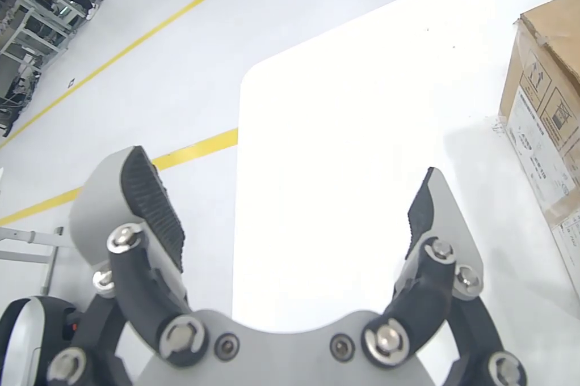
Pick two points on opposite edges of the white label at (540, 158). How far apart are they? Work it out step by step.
Physical size: about 10.1 cm
Edges: (514, 100), (559, 199)
Apparent size = sqrt((559 - 514)^2 + (199 - 100)^2) = 109 px
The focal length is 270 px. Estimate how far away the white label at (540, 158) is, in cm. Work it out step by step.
Distance = focal length * physical size / apparent size = 270 * 10.1 / 109 = 25.0 cm
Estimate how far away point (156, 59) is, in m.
2.25
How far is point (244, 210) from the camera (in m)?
0.47
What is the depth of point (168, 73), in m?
2.05
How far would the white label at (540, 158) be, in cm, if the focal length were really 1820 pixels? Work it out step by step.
Distance = focal length * physical size / apparent size = 1820 * 10.1 / 109 = 168.6 cm
